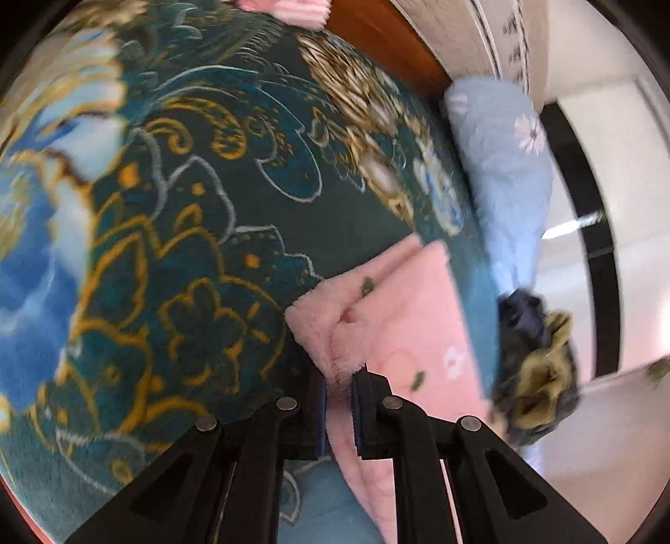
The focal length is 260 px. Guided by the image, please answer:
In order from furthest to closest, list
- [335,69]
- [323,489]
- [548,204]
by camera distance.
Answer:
[548,204] → [335,69] → [323,489]

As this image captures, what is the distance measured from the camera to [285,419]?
6.8 cm

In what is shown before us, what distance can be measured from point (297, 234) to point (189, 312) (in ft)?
0.252

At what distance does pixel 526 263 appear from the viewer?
577 mm

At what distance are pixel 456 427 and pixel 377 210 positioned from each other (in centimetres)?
19.6

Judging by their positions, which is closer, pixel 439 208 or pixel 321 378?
pixel 321 378

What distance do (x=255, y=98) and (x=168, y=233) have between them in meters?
0.123

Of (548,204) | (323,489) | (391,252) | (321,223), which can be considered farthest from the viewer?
(548,204)

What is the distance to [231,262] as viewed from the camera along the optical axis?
0.108 metres

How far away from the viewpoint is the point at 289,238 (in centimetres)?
13.8

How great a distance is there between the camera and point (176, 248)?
0.291 feet

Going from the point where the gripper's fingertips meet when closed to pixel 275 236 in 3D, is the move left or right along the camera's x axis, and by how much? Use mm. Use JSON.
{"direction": "left", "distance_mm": 30}

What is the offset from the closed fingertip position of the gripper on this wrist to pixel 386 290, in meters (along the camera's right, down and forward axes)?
(0.034, -0.033, 0.032)

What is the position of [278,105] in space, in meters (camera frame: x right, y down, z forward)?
(-0.042, -0.139, 0.156)

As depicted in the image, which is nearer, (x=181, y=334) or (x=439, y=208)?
(x=181, y=334)

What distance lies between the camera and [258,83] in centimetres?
14.3

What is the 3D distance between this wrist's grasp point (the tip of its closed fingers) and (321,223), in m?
0.083

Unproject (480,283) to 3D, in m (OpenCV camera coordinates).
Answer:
(0.299, -0.010, 0.466)

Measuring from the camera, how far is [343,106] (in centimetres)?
23.2

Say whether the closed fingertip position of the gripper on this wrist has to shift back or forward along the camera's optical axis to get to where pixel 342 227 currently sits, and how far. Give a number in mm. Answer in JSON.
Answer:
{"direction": "forward", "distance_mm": 47}

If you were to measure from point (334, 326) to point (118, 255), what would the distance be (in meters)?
0.102

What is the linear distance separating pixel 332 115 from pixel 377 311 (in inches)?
7.64

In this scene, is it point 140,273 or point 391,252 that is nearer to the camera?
point 140,273

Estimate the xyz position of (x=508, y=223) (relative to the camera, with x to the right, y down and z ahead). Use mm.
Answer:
(457, -169, 545)

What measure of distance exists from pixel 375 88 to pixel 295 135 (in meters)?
0.294

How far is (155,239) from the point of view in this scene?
0.269ft

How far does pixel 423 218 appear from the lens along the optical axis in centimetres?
31.0
